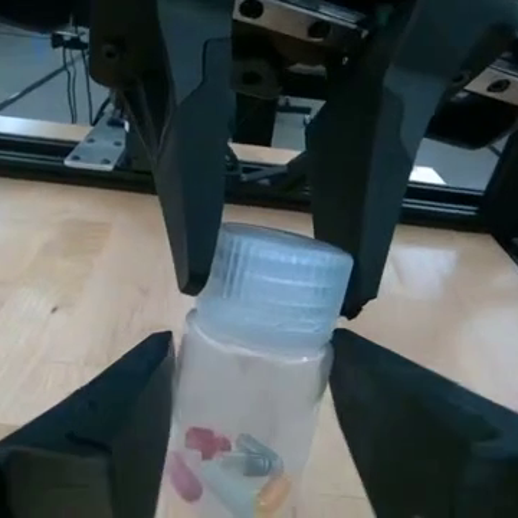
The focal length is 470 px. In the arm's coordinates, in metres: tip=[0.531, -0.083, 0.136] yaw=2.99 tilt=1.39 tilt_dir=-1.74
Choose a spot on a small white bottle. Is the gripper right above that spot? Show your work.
Small white bottle: at (259, 324)
Going straight down, the gripper lands at: (251, 344)
Gap right in the image ≈ 0.000 m
Gap up in the image ≈ -0.011 m, after correcting for the viewing angle (in raw pixels, the point is above the landing spot)
Image right, in the arm's axes = (cos(yaw), sin(yaw)) = (cos(2.99), sin(2.99)) = (-0.989, 0.151)
Image up, in the arm's axes = (-sin(yaw), cos(yaw)) = (-0.151, -0.989)
Move = gap right × image right + gap up × image up = 0.000 × (-0.989, 0.151) + (-0.011) × (-0.151, -0.989) = (0.002, 0.011) m
New position = tip + move = (0.531, -0.083) + (0.002, 0.011) = (0.533, -0.072) m
Distance to move = √(0.002² + 0.011²) = 0.011 m
Lined up (within 0.02 m)? 0.011 < 0.02, so yes
